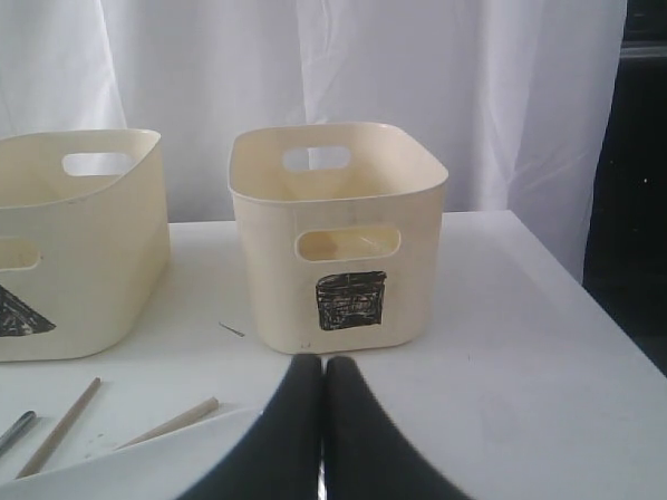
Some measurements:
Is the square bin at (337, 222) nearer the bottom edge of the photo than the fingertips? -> no
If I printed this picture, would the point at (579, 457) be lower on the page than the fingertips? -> yes
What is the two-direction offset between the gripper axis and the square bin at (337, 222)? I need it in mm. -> right by 14 millimetres, then down by 47 millimetres
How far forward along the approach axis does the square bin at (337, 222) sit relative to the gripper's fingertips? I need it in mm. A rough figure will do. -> 261 millimetres
